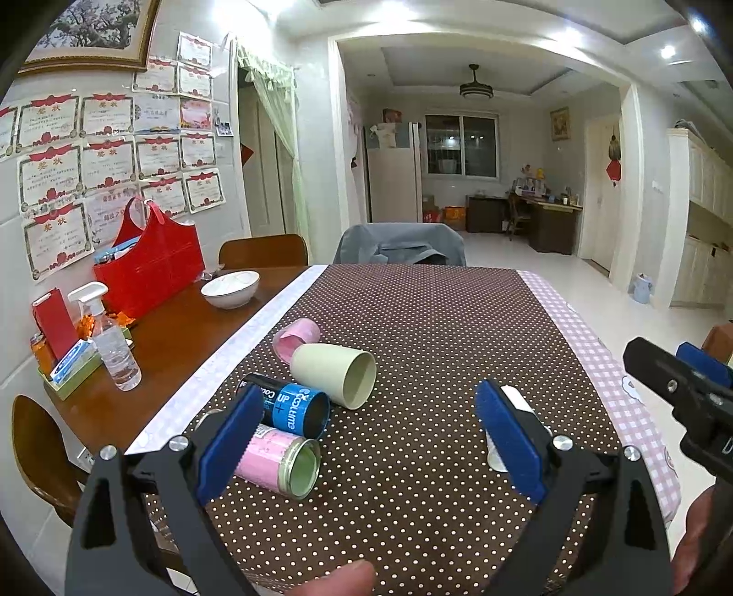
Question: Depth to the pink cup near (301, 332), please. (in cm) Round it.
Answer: The pink cup near (301, 332) sits about 45 centimeters away.

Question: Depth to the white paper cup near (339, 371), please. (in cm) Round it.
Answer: The white paper cup near (339, 371) sits about 33 centimeters away.

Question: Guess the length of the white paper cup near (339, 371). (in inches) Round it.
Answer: Approximately 5 inches.

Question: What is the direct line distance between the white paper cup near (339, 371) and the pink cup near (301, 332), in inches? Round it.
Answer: It's about 6 inches.

